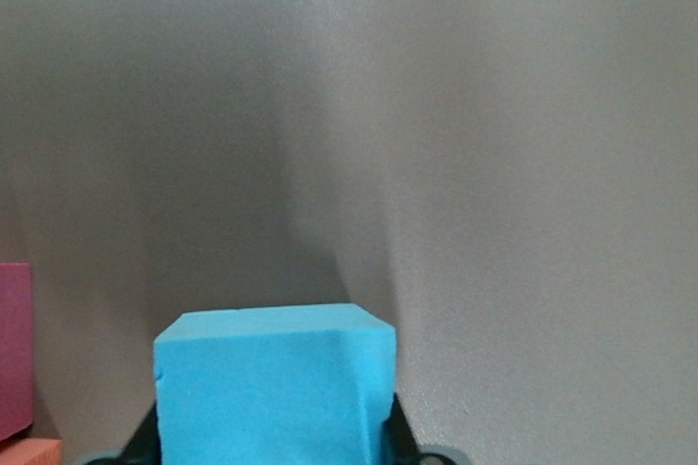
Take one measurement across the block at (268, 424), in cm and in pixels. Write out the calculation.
True span ≈ 5.5 cm
Endpoints: (158, 424), (380, 424)
Span in pixels = 380 − 158 = 222 px
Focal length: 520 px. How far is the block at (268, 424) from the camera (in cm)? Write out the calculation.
Depth = focal length × true span ÷ span in pixels = 520 × 5.5 ÷ 222 = 12.9 cm
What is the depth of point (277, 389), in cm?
12.7
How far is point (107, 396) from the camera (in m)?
0.191
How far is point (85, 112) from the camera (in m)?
0.200
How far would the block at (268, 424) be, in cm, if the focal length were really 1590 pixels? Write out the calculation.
Depth = focal length × true span ÷ span in pixels = 1590 × 5.5 ÷ 222 = 39.4 cm
